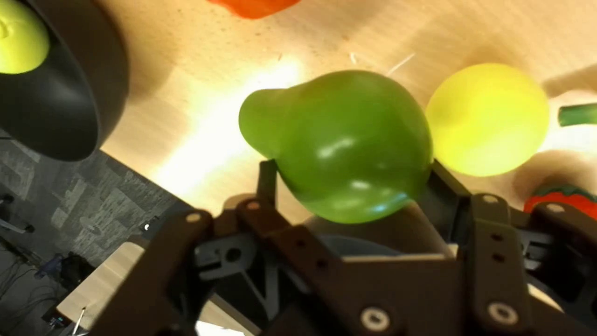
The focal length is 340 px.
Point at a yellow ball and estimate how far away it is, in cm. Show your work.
Position in the image: (488, 108)
Endpoints: (478, 64), (500, 173)
Size in pixels = sqrt((500 - 478)**2 + (173 - 64)**2) = 111 px
True size ~ 5.8 cm
Distance = focal length * true size / size in pixels = 340 * 5.8 / 111 = 17.8 cm
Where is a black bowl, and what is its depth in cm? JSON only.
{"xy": [63, 98], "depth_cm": 34.1}
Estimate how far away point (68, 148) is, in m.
0.32
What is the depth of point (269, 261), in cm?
9.7
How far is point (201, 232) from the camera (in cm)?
10.7
